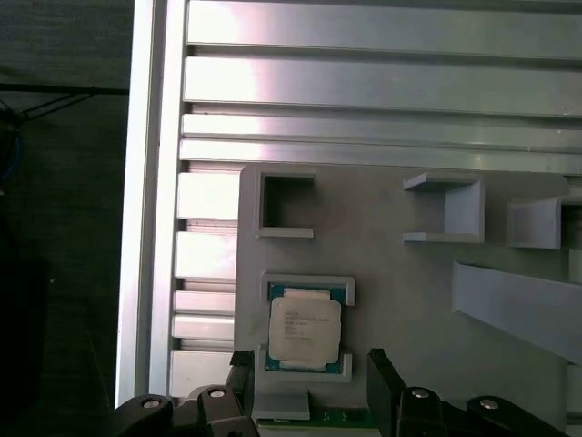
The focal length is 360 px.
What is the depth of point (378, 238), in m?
0.236
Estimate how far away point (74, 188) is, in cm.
110.5
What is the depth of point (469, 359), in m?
0.234
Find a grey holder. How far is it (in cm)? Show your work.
Pixel: (461, 190)
Endpoints: (443, 241), (444, 172)
Size in the image = sqrt((444 - 443)**2 + (241 - 172)**2) = 69 px
Physical size ~ 3.8 cm
Depth = focal length * physical size / size in the image = 360 * 3.8 / 69 = 19.8 cm
